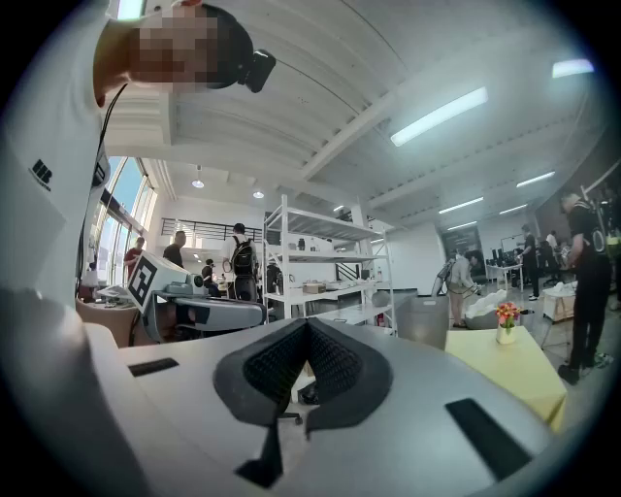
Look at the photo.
What is the distance between the camera and the surface at column 434, row 160?
1) 12 ft 2) 6 ft
2
How far back from the surface at column 273, row 157 is the surface at column 350, row 186 along the optical axis?
1) 5 ft 2) 10 ft 3) 3 ft
3
Determine the distance from the surface at column 323, row 161 to the surface at column 350, row 186.
1) 26 ft 2) 14 ft 3) 8 ft 4) 4 ft
4
I'm checking: the surface at column 323, row 161 further than 3 ft from the camera?
1) No 2) Yes
2
Estimate how far the surface at column 425, row 152 lies from the surface at column 434, row 160 in the physical scene. A rough figure will do.
1 ft
